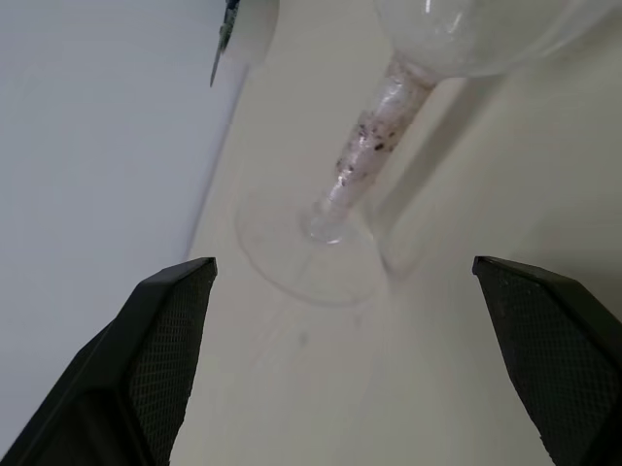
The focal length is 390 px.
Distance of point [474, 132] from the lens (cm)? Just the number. 14.2
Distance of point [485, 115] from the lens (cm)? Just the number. 13.8
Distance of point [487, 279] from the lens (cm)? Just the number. 9.6
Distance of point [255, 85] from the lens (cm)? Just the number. 50.7
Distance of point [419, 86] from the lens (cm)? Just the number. 11.7
